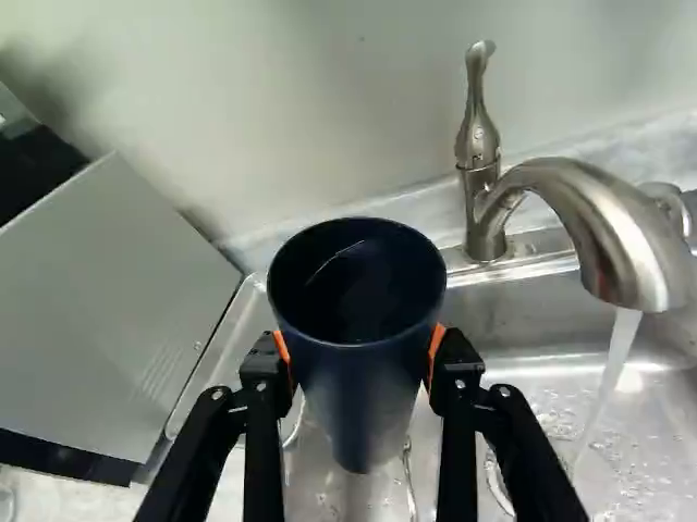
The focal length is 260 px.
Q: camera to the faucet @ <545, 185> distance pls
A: It's roughly 6.9 inches from the lens.
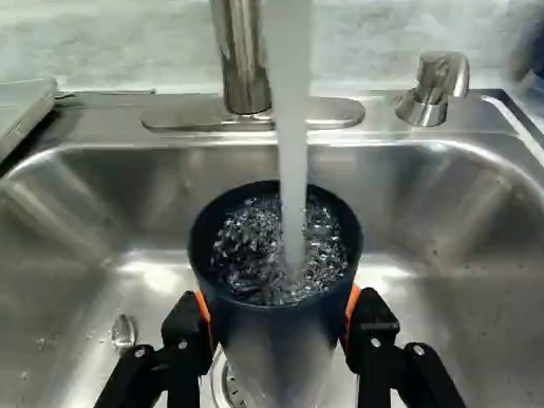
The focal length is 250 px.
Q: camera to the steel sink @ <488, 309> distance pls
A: It's roughly 10.2 inches from the lens.
